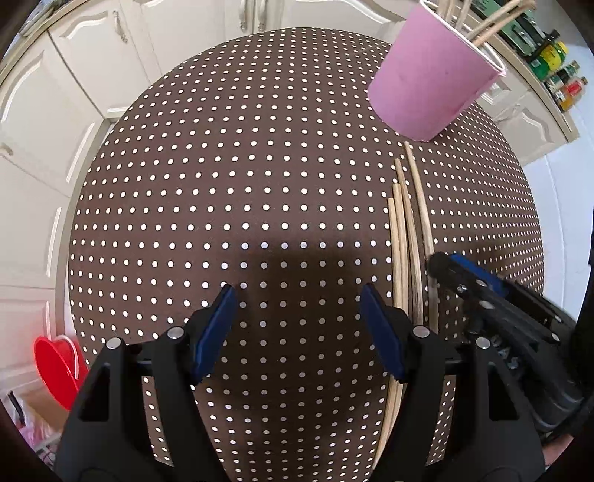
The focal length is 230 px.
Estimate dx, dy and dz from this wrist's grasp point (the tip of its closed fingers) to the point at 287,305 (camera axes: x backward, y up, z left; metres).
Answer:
(-0.002, -0.011, 0.006)

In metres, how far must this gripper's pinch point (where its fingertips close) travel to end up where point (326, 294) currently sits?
0.02

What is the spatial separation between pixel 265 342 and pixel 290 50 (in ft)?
0.84

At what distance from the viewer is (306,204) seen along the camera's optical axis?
147 mm

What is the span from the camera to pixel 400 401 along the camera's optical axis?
12.2 cm

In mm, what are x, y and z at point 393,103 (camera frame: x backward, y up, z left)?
(-154, 102, -77)

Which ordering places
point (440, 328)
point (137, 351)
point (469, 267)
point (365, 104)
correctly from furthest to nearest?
point (365, 104) → point (440, 328) → point (469, 267) → point (137, 351)

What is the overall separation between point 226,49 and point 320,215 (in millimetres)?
196

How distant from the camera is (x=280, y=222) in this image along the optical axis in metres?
0.14

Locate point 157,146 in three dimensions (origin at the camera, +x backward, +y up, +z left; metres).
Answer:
(-0.139, 0.062, 0.105)

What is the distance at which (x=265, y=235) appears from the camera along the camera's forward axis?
13.9 cm

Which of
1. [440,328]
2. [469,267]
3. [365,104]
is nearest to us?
[469,267]

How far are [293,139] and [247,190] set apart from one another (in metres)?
0.05

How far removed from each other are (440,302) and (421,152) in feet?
0.42

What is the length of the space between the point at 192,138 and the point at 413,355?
18.0 centimetres

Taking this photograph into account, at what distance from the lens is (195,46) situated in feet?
1.51

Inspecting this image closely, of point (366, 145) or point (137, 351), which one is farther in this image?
point (366, 145)

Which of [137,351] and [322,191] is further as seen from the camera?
[322,191]

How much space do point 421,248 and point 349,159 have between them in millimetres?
86

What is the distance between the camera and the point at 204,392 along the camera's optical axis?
0.11 metres

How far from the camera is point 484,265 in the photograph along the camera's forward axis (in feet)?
0.54

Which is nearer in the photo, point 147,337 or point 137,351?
point 137,351

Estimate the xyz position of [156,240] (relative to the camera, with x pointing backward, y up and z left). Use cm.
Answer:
(-12.7, -0.7, 9.1)

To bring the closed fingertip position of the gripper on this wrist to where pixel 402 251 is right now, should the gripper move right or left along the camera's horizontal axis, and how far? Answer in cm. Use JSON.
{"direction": "right", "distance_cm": 7.2}

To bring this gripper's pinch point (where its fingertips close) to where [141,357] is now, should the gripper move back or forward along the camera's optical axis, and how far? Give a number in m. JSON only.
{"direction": "back", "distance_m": 0.071}

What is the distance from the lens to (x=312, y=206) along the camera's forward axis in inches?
5.80

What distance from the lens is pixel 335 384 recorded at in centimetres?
12.5
